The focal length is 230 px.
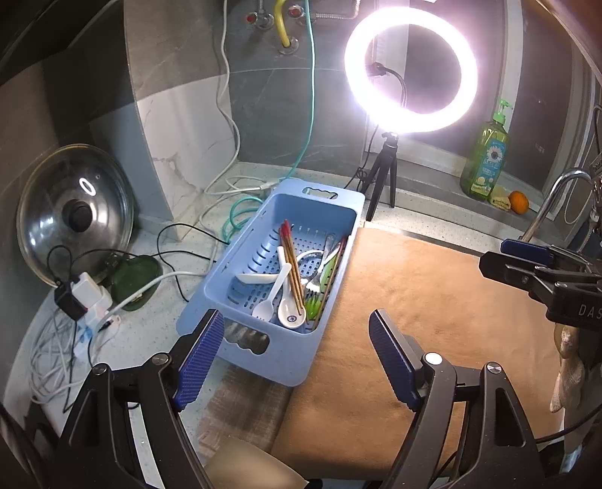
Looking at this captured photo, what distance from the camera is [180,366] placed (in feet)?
0.22

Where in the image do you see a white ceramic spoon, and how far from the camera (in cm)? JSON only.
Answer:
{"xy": [290, 314], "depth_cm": 33.7}

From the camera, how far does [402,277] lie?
0.37m

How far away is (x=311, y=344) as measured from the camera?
249 millimetres

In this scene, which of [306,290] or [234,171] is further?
[234,171]

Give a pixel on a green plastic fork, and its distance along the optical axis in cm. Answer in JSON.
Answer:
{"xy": [312, 307], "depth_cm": 35.3}

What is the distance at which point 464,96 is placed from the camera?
0.905 feet

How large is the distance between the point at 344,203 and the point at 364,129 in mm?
207

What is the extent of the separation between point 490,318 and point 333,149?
20.18 inches

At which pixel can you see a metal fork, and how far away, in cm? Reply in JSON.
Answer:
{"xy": [315, 279], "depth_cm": 39.0}

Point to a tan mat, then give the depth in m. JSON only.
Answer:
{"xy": [414, 301], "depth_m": 0.333}

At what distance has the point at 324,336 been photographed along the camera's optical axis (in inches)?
11.67

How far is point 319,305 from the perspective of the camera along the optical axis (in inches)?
14.05

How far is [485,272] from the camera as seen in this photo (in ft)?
0.39

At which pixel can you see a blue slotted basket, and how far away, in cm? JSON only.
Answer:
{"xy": [241, 263], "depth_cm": 38.6}

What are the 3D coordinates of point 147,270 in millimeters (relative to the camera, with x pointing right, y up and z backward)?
(-307, -41, -408)

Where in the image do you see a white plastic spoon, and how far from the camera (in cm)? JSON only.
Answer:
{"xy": [273, 292], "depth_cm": 36.4}

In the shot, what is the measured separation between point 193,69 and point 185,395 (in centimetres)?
55.2

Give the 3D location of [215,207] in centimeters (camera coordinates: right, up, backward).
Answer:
(-20.5, 10.9, -56.2)

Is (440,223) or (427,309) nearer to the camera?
(427,309)

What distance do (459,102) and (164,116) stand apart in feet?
1.85

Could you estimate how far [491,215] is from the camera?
1.545 ft

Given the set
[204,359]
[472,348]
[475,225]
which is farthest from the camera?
[475,225]
